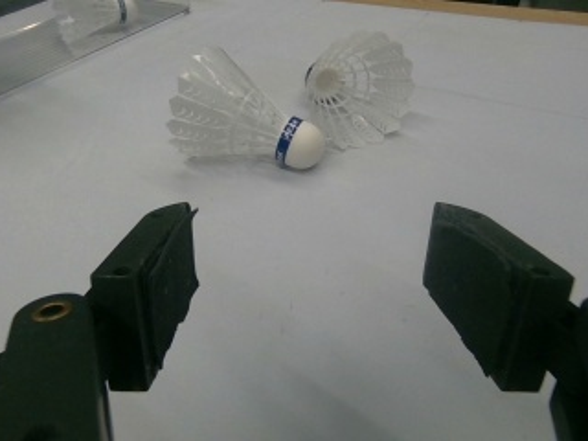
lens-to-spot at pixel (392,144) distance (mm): 233
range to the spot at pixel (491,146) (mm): 225
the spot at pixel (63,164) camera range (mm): 243
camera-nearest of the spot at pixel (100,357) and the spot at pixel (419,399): spot at pixel (100,357)
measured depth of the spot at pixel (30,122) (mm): 286
